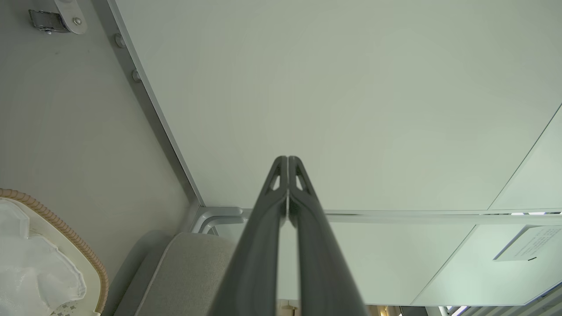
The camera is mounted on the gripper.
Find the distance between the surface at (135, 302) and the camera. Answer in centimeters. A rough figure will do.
Estimated at 52 cm.
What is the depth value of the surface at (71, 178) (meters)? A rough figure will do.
The depth is 0.44 m.
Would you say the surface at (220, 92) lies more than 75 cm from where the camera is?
no
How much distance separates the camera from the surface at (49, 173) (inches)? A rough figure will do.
Roughly 16 in from the viewpoint.
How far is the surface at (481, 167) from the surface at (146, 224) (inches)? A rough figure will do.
Estimated: 41 in.
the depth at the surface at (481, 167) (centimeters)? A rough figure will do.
62 cm.
